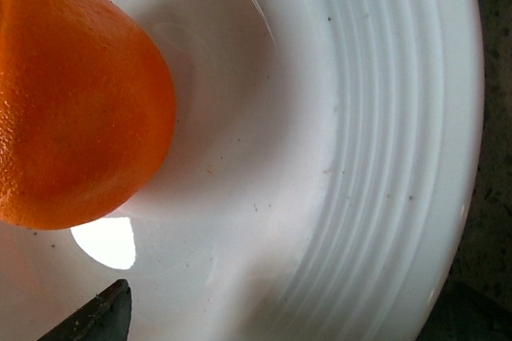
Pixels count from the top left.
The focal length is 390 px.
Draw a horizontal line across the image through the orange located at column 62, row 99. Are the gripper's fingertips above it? no
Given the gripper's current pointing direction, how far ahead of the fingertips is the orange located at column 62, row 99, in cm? 1.3cm
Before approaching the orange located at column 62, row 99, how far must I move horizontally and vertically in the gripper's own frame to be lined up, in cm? 5.3cm left / 4.7cm up
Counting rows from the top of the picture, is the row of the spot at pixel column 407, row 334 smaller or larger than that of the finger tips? larger
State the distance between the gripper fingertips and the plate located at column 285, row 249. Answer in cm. 1.3cm
